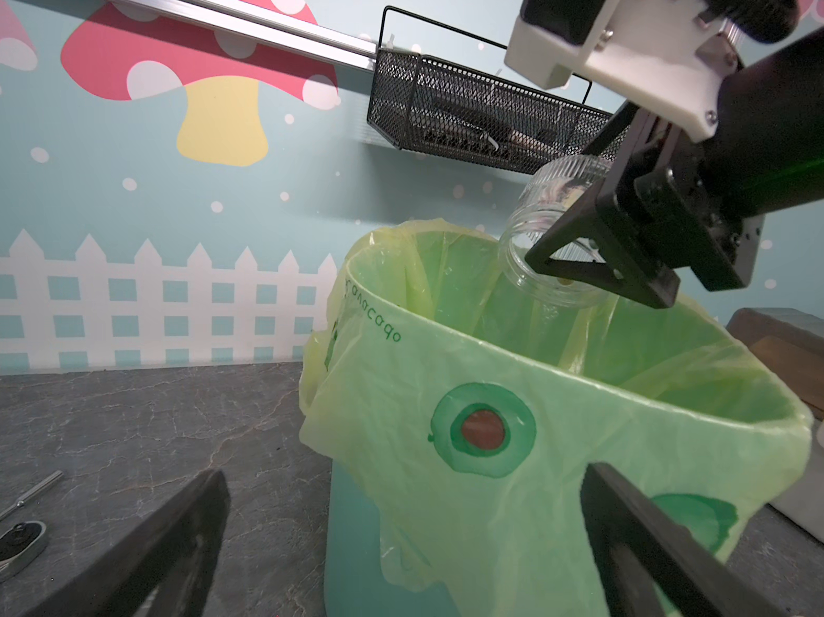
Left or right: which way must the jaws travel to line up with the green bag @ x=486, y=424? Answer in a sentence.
With respect to the fingers, the green bag @ x=486, y=424 is located on the right.

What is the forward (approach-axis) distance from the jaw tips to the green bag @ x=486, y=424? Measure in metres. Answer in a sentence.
The axial distance from the jaws to the green bag @ x=486, y=424 is 0.038 metres.

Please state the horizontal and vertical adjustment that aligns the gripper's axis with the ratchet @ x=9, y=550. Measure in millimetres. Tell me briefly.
Shift 282 millimetres left and 181 millimetres down.

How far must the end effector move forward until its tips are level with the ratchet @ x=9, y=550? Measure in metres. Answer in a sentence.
Depth-wise, along the approach, the ratchet @ x=9, y=550 lies in front of the fingers by 0.086 metres.

